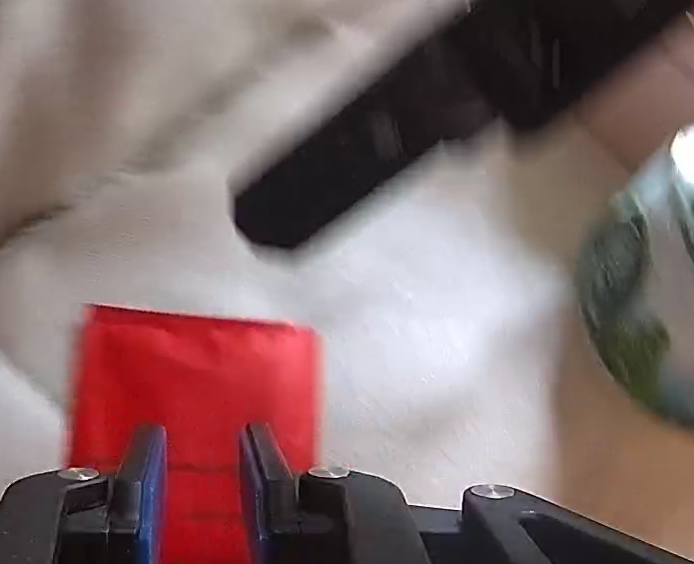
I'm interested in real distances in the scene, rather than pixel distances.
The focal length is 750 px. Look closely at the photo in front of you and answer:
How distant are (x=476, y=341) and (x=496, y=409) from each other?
0.022m

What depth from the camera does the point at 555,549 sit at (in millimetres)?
90

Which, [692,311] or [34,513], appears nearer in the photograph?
[34,513]

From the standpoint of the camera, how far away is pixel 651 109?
252 mm

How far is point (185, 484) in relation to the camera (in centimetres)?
17.1

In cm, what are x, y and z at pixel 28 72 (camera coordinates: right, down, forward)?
(-7.5, -5.1, 16.3)

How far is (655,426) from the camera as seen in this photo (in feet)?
0.729

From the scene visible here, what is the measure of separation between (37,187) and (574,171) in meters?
0.185

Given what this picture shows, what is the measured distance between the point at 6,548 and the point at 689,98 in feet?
0.802

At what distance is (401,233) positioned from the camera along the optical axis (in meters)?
0.237

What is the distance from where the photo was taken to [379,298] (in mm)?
223

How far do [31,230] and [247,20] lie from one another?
0.321 ft

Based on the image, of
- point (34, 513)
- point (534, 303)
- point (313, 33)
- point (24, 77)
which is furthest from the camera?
point (313, 33)

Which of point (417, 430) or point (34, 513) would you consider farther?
point (417, 430)

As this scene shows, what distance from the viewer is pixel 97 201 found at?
0.216m

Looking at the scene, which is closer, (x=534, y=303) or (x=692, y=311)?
(x=692, y=311)

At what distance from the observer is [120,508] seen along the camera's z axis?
3.82 inches

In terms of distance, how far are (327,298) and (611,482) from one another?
0.337 ft

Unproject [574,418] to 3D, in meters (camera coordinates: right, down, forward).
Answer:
(0.070, 0.041, 0.218)

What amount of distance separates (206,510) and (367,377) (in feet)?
0.204

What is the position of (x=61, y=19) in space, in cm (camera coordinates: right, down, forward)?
(-6.5, -6.2, 16.0)

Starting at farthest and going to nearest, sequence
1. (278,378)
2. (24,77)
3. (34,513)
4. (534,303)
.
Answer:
1. (534,303)
2. (278,378)
3. (24,77)
4. (34,513)

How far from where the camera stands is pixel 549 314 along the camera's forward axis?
233 millimetres
